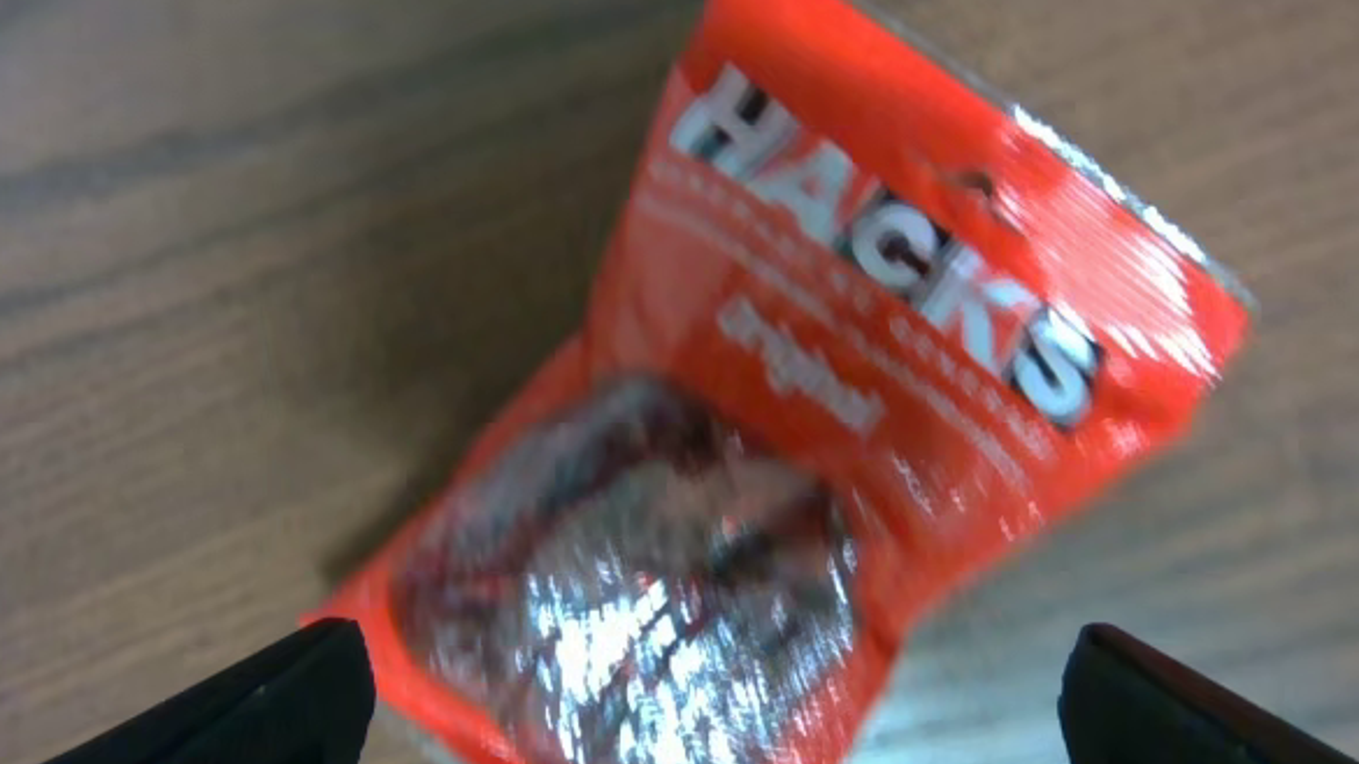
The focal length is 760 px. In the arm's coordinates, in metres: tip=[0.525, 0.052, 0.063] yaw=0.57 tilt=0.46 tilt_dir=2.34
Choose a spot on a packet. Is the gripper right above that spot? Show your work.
Packet: at (800, 419)
Where the gripper would land: (725, 589)
Gap right in the image: about 0.013 m
Gap up in the image: about 0.029 m
Image right, in the arm's axes = (cos(yaw), sin(yaw)) = (cos(0.57), sin(0.57)) = (0.842, 0.540)
Image up, in the arm's axes = (-sin(yaw), cos(yaw)) = (-0.540, 0.842)
Move = gap right * image right + gap up * image up = 0.013 * (0.842, 0.540) + 0.029 * (-0.540, 0.842) = (-0.005, 0.031) m
Target = tip + move = (0.525, 0.052) + (-0.005, 0.031) = (0.520, 0.083) m
Length of the move = sqrt((-0.005)^2 + 0.031^2) = 0.031 m
Lined up (within 0.02 m)? 0.031 >= 0.02, so no
